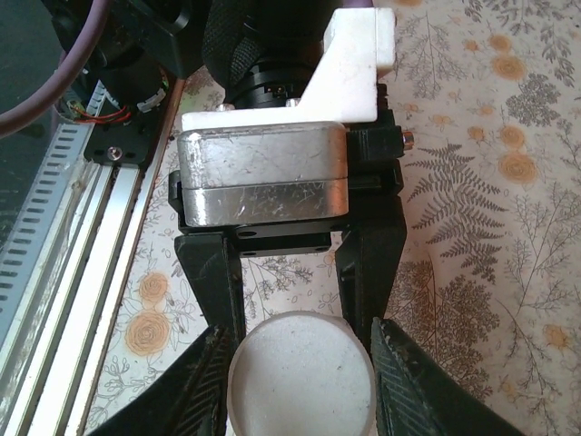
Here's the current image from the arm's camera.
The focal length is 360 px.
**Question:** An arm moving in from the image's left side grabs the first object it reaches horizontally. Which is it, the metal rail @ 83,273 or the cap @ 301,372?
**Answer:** the metal rail

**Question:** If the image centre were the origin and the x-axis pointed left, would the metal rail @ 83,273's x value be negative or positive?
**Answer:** positive

